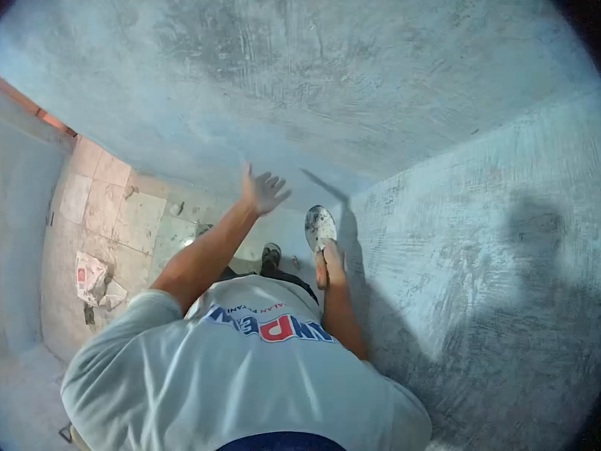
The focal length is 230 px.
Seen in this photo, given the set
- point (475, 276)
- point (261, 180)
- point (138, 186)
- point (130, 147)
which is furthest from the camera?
point (138, 186)

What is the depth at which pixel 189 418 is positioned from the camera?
0.117 metres

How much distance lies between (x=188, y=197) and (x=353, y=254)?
109.4 centimetres

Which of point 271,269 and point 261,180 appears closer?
point 261,180

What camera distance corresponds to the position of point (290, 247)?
141.1cm

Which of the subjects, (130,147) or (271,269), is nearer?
(130,147)

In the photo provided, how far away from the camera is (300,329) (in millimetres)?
299

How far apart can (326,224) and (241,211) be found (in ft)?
0.963

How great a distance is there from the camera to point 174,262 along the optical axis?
33.3cm

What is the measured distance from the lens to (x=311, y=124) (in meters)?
0.473

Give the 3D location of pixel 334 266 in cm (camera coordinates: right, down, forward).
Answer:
(8.6, 10.1, 57.0)

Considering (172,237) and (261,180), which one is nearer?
(261,180)

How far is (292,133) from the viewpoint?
0.529 meters

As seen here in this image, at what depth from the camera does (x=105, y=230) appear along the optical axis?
45.36 inches

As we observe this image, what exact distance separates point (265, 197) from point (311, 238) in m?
0.229

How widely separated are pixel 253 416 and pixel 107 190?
5.587ft

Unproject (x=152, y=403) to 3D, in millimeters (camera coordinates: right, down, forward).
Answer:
(-120, 147, 117)

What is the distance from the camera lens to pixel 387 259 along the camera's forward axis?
537 millimetres

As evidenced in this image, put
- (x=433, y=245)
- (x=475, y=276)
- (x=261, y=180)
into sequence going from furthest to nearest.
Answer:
1. (x=261, y=180)
2. (x=433, y=245)
3. (x=475, y=276)

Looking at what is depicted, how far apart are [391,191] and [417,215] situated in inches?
6.16

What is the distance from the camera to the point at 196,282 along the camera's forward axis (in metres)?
0.367

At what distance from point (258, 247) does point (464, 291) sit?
3.996ft

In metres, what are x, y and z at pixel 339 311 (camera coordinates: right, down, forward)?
(0.095, 0.202, 0.517)
